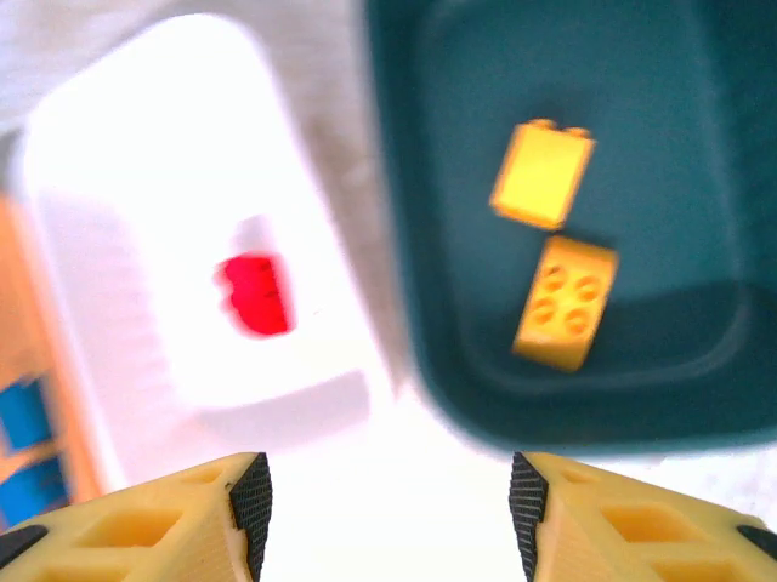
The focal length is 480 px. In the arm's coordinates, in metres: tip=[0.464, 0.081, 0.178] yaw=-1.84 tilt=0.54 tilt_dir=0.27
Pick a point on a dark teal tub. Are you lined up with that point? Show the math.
Dark teal tub: at (670, 81)
Going straight down, the gripper lands at: (482, 363)
Error right in the picture ≈ 0.092 m
Error up in the picture ≈ 0.141 m
Picture right, in the arm's axes = (cos(yaw), sin(yaw)) = (cos(-1.84), sin(-1.84)) = (-0.266, -0.964)
Picture up, in the arm's axes = (-sin(yaw), cos(yaw)) = (0.964, -0.266)
Move = error right × picture right + error up × picture up = 0.092 × (-0.266, -0.964) + 0.141 × (0.964, -0.266) = (0.111, -0.126) m
Goal = tip + move = (0.464, 0.081) + (0.111, -0.126) = (0.575, -0.045) m
Distance to move = √(0.111² + (-0.126)²) = 0.168 m
Lined up (within 0.02 m)? 0.168 ≥ 0.02, so no
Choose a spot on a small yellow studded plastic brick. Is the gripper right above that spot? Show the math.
Small yellow studded plastic brick: at (576, 272)
Going straight down, the gripper lands at: (482, 363)
Error right in the picture ≈ 0.046 m
Error up in the picture ≈ 0.047 m
Picture right, in the arm's axes = (cos(yaw), sin(yaw)) = (cos(-1.84), sin(-1.84)) = (-0.266, -0.964)
Picture up, in the arm's axes = (-sin(yaw), cos(yaw)) = (0.964, -0.266)
Move = error right × picture right + error up × picture up = 0.046 × (-0.266, -0.964) + 0.047 × (0.964, -0.266) = (0.033, -0.057) m
Goal = tip + move = (0.464, 0.081) + (0.033, -0.057) = (0.497, 0.024) m
Distance to move = √(0.033² + (-0.057)²) = 0.066 m
Lined up (within 0.02 m)? 0.066 ≥ 0.02, so no
